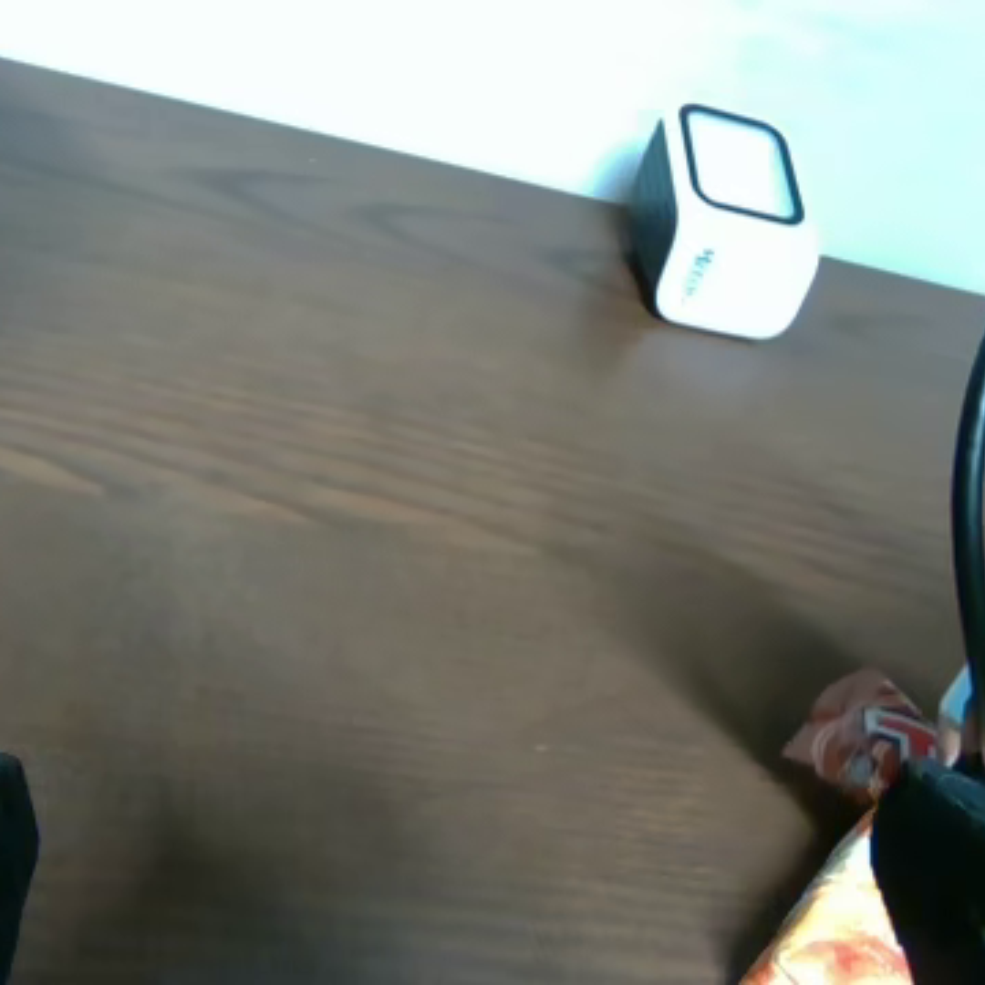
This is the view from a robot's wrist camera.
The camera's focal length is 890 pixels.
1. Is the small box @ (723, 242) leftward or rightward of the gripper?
Confirmed: right.
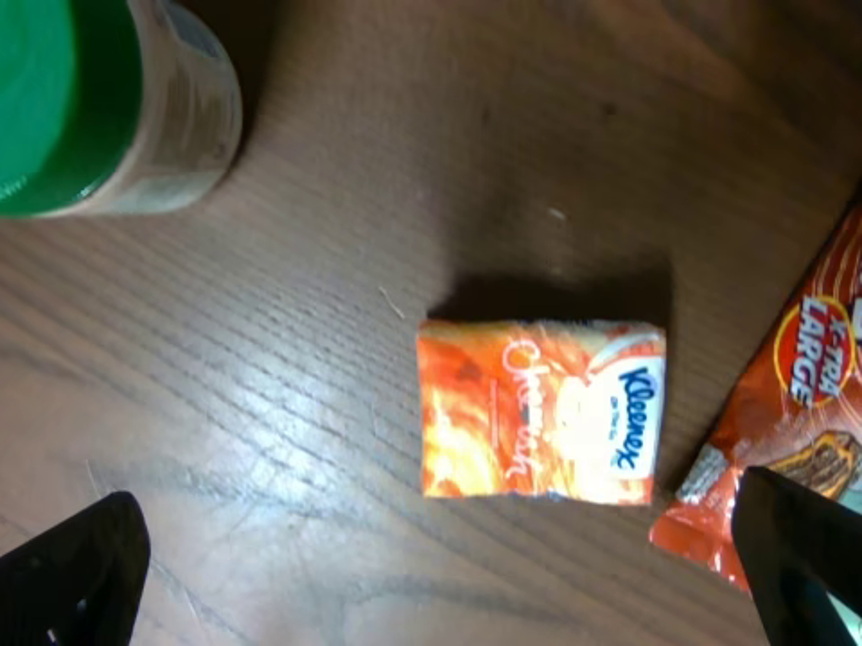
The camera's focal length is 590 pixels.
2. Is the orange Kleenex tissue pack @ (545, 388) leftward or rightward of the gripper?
Confirmed: right.
